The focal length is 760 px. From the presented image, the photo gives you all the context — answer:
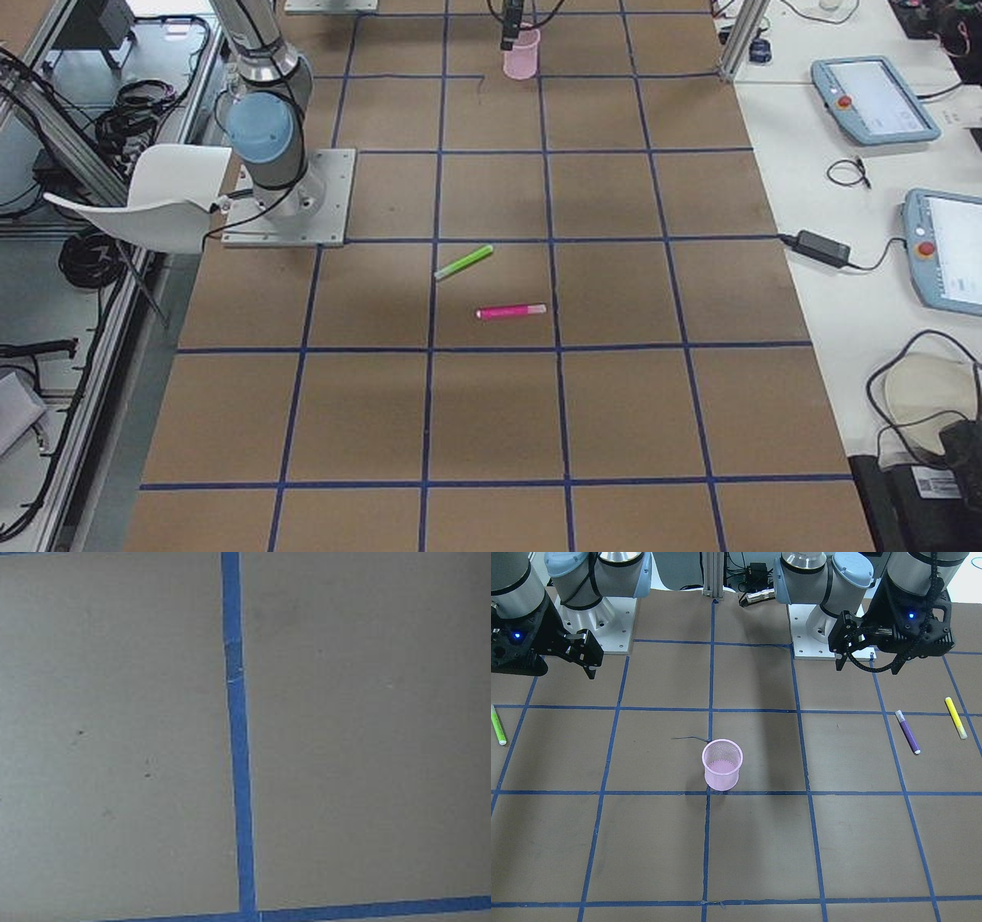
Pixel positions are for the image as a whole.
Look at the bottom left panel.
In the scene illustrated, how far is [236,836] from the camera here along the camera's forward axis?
1.532 ft

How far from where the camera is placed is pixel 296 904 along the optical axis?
48.2cm

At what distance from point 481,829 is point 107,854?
0.761ft

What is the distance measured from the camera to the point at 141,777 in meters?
0.454

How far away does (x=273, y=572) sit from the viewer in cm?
42.6

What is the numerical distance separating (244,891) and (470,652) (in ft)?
0.653

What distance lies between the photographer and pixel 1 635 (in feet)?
1.399

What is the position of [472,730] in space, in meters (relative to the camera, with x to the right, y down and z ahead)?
(0.135, -0.004, 0.457)

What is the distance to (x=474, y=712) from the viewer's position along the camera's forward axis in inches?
17.87

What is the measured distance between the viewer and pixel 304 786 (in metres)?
0.461

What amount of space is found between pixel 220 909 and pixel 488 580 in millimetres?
254

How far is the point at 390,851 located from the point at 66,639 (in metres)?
0.236

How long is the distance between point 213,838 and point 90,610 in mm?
156

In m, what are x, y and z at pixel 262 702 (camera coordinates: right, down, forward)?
(0.010, -0.020, 0.445)

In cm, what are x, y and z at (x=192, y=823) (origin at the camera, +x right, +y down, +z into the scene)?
(-3.3, 5.3, 46.3)

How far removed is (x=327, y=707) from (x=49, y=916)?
21.8 cm

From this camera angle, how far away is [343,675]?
44.3 cm

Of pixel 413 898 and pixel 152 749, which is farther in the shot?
pixel 413 898

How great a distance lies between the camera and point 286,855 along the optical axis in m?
0.473

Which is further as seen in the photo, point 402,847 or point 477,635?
point 402,847
